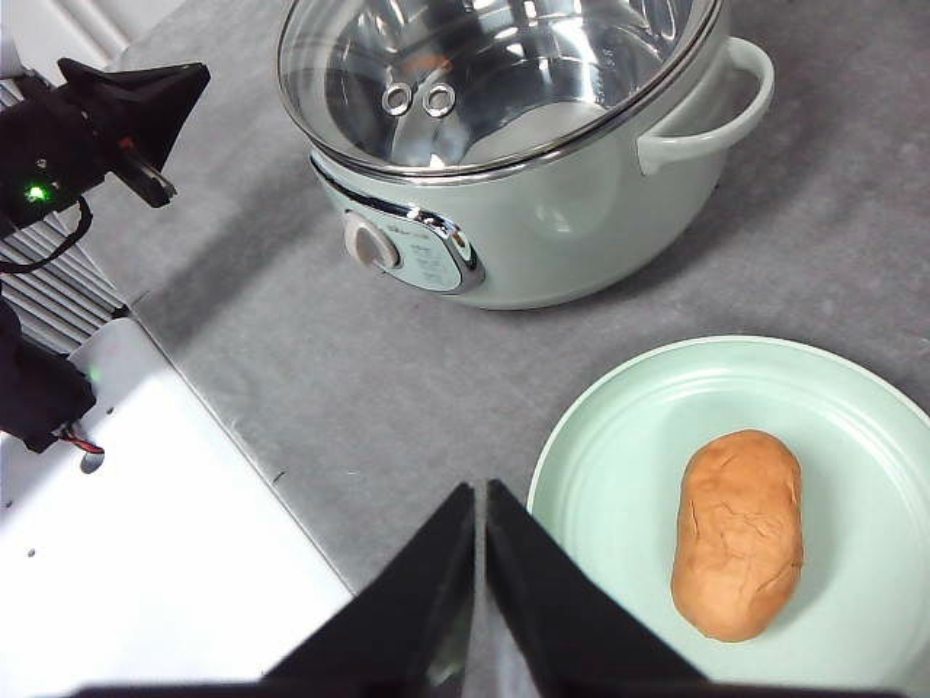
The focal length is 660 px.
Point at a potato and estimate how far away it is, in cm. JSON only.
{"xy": [741, 548], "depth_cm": 27.2}
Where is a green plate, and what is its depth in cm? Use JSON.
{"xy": [853, 624], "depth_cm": 29.0}
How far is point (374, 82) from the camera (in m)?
0.436
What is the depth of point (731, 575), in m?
0.272
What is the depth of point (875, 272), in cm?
36.6
